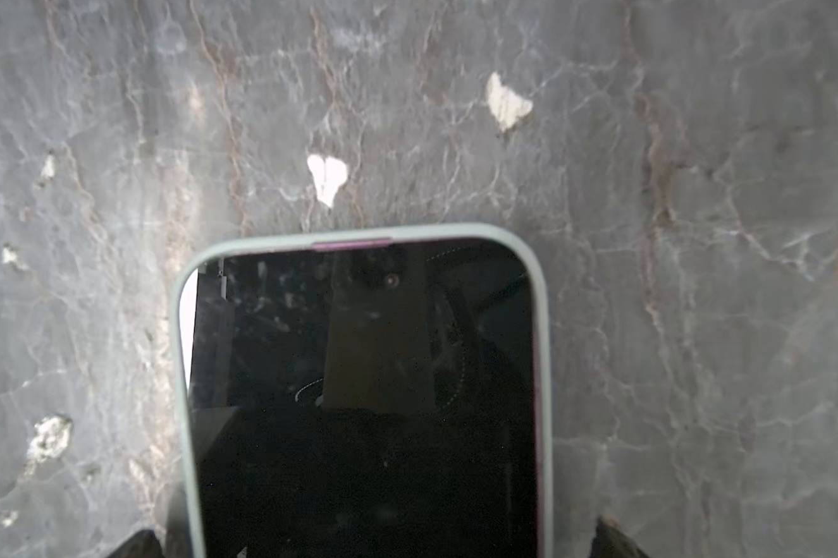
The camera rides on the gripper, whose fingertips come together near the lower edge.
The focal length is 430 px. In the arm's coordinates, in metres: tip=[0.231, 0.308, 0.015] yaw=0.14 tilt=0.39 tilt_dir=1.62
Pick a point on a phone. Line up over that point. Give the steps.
Phone: pixel (363, 394)
Spot straight below the gripper: (368, 549)
Gap right in the image ≈ -0.001 m
Gap up in the image ≈ 0.034 m
Image right, in the arm's axes = (cos(yaw), sin(yaw)) = (cos(0.14), sin(0.14)) = (0.990, 0.140)
Image up, in the arm's axes = (-sin(yaw), cos(yaw)) = (-0.140, 0.990)
Move = gap right × image right + gap up × image up = -0.001 × (0.990, 0.140) + 0.034 × (-0.140, 0.990) = (-0.006, 0.034) m
Goal = tip + move = (0.231, 0.308) + (-0.006, 0.034) = (0.225, 0.342) m
Distance to move = √((-0.006)² + 0.034²) = 0.035 m
Lined up before moving (within 0.02 m)? 0.035 ≥ 0.02, so no
